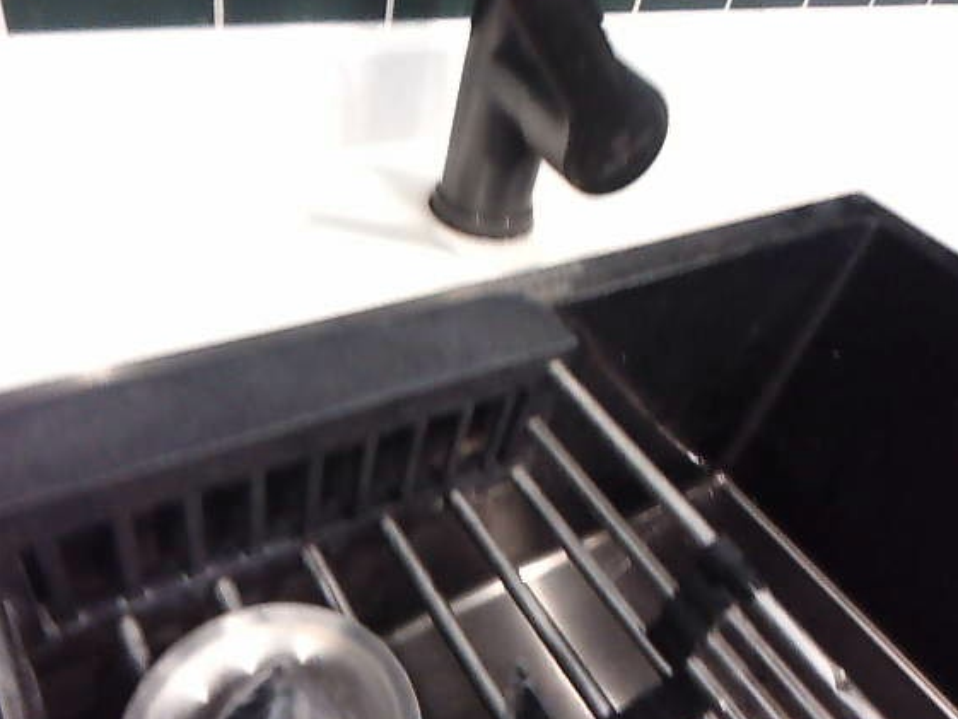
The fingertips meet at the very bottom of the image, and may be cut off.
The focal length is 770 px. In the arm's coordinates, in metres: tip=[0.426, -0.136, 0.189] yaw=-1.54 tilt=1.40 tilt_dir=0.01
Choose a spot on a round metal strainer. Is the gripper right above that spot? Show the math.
Round metal strainer: at (356, 699)
Going straight down, the gripper lands: below the picture
Gap right in the picture ≈ -0.012 m
Gap up in the picture ≈ 0.075 m
Picture right, in the arm's axes = (cos(yaw), sin(yaw)) = (cos(-1.54), sin(-1.54)) = (0.031, -1.000)
Picture up, in the arm's axes = (-sin(yaw), cos(yaw)) = (1.000, 0.031)
Move = gap right × picture right + gap up × picture up = -0.012 × (0.031, -1.000) + 0.075 × (1.000, 0.031) = (0.075, 0.014) m
Goal = tip + move = (0.426, -0.136) + (0.075, 0.014) = (0.501, -0.122) m
Distance to move = √(0.075² + 0.014²) = 0.076 m
Lined up (within 0.02 m)? 0.076 ≥ 0.02, so no
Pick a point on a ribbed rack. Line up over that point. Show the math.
Ribbed rack: at (581, 549)
Going straight down, the gripper lands: below the picture
Gap right in the picture ≈ 0.068 m
Gap up in the picture ≈ 0.150 m
Picture right, in the arm's axes = (cos(yaw), sin(yaw)) = (cos(-1.54), sin(-1.54)) = (0.031, -1.000)
Picture up, in the arm's axes = (-sin(yaw), cos(yaw)) = (1.000, 0.031)
Move = gap right × picture right + gap up × picture up = 0.068 × (0.031, -1.000) + 0.150 × (1.000, 0.031) = (0.152, -0.063) m
Goal = tip + move = (0.426, -0.136) + (0.152, -0.063) = (0.578, -0.199) m
Distance to move = √(0.152² + (-0.063)²) = 0.165 m
Already lined up (within 0.02 m)? 0.165 ≥ 0.02, so no
